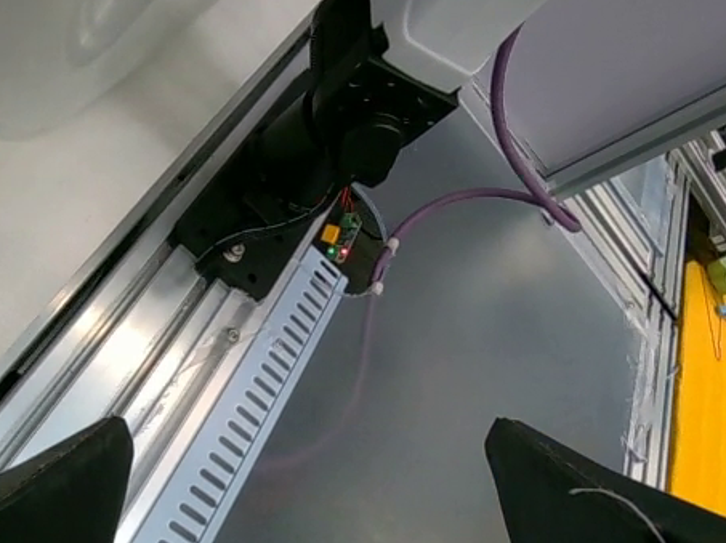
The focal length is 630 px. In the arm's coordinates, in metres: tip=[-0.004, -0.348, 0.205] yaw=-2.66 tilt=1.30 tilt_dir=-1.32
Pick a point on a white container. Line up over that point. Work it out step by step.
White container: at (28, 45)
Where the gripper would land: (54, 511)
Offset right in the image ≈ -0.064 m
Offset up in the image ≈ 0.170 m
Image right, in the arm's axes = (cos(yaw), sin(yaw)) = (cos(-2.66), sin(-2.66)) = (-0.886, -0.463)
Image up, in the arm's axes = (-sin(yaw), cos(yaw)) = (0.463, -0.886)
Move = offset right * image right + offset up * image up = -0.064 * (-0.886, -0.463) + 0.170 * (0.463, -0.886) = (0.135, -0.121) m
Goal = tip + move = (-0.004, -0.348) + (0.135, -0.121) = (0.131, -0.469) m
Distance to move = sqrt(0.135^2 + (-0.121)^2) = 0.181 m
Lined up to begin with (within 0.02 m)? 0.181 >= 0.02, so no
